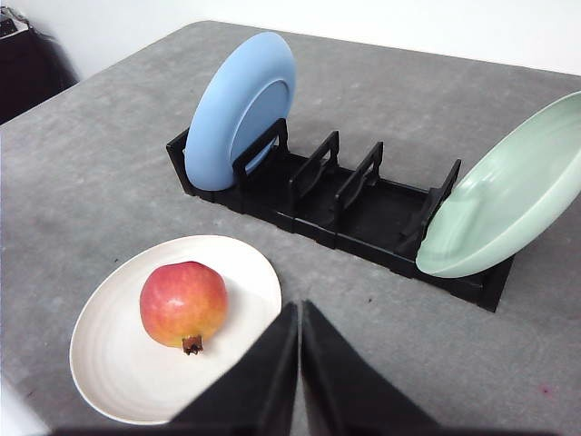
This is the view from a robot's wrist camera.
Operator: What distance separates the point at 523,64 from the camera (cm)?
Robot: 68
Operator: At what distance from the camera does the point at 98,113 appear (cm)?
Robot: 75
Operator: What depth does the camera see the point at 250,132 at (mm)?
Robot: 467
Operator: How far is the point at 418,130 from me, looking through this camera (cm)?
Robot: 60
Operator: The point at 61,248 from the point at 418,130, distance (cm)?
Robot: 50
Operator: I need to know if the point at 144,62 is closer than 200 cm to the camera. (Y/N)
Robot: Y
